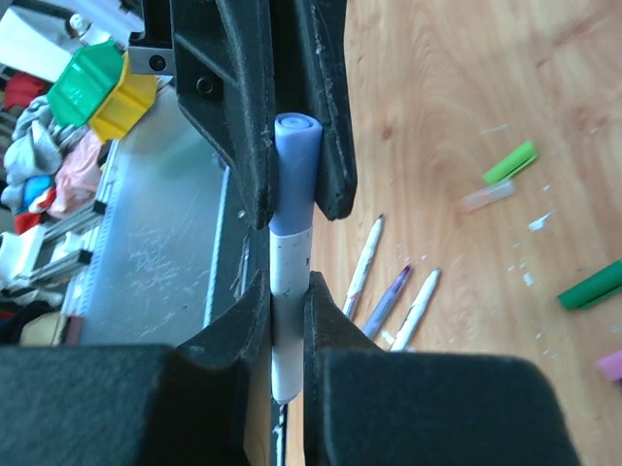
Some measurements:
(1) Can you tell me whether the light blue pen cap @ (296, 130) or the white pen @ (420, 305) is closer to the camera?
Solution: The light blue pen cap
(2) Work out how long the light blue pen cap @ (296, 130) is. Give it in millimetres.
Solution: 31 mm
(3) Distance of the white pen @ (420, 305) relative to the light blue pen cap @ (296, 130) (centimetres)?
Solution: 23.9 cm
